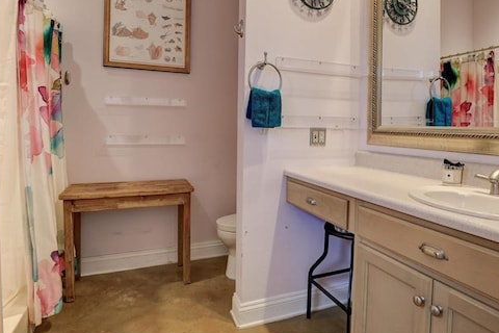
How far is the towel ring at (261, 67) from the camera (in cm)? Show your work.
Opposite edges: (264, 52), (279, 90)
True span ≈ 22.4 cm
Span in the image = sqrt((279 - 264)^2 + (90 - 52)^2) = 41 px
Focal length ≈ 320 px
Distance from the camera = focal length * true span / span in the image = 320 * 22.4 / 41 = 174.8 cm
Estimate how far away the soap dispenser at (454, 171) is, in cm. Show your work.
Opposite edges: (447, 159), (447, 184)
True span ≈ 10.8 cm
Span in the image = 184 - 159 = 25 px
Distance from the camera = focal length * true span / span in the image = 320 * 10.8 / 25 = 138.2 cm
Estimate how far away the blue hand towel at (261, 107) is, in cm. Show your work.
Opposite edges: (261, 88), (261, 128)
True span ≈ 20.7 cm
Span in the image = 128 - 88 = 40 px
Distance from the camera = focal length * true span / span in the image = 320 * 20.7 / 40 = 165.6 cm
